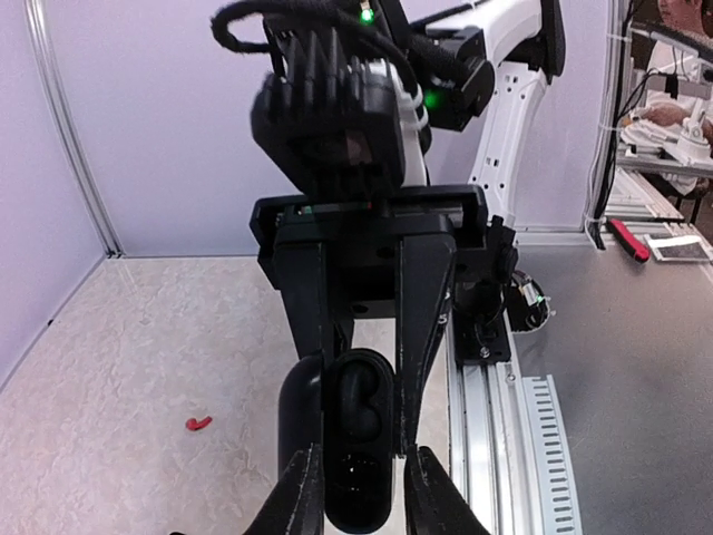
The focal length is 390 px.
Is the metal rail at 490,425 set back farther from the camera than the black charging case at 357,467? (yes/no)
yes
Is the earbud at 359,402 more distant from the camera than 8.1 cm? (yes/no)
yes
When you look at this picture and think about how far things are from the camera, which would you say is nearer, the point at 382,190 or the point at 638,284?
the point at 382,190
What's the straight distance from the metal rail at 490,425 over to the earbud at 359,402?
33.0 cm
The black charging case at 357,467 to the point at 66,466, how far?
48.0 cm
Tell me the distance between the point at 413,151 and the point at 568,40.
53.9 cm
